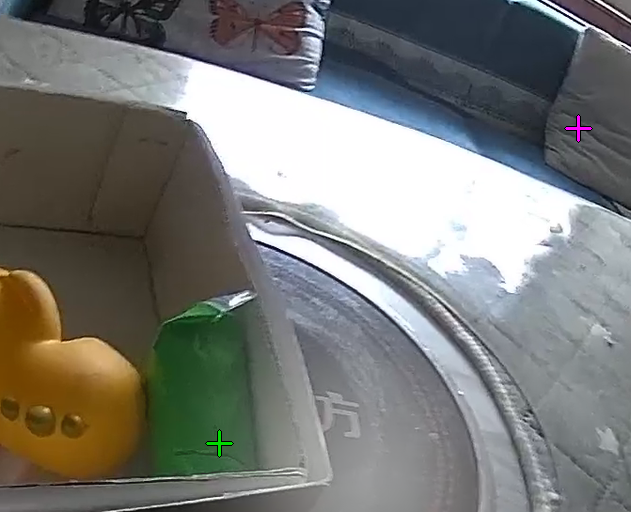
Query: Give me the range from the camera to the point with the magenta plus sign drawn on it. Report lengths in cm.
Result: It's about 187.6 centimeters away.
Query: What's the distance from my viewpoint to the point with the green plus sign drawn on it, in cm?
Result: Roughly 19.0 centimeters from the viewpoint.
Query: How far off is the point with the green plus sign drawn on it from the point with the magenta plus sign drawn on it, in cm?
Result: Around 190.1 centimeters.
